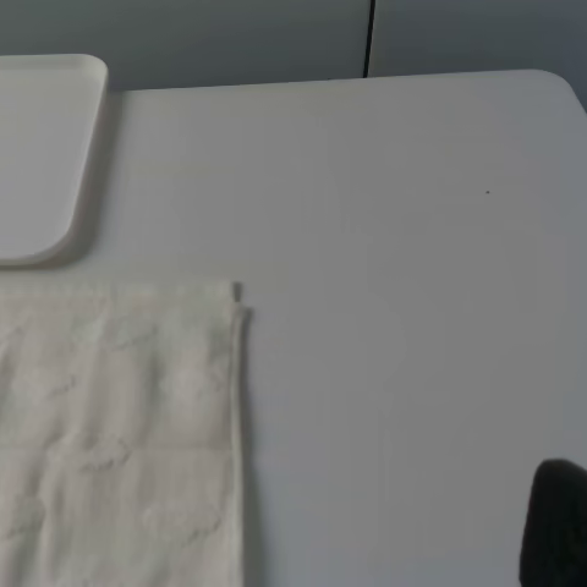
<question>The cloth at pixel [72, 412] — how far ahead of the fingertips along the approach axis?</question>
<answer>Estimated 281 millimeters.</answer>
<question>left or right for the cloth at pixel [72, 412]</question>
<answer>From what I can see, left.</answer>
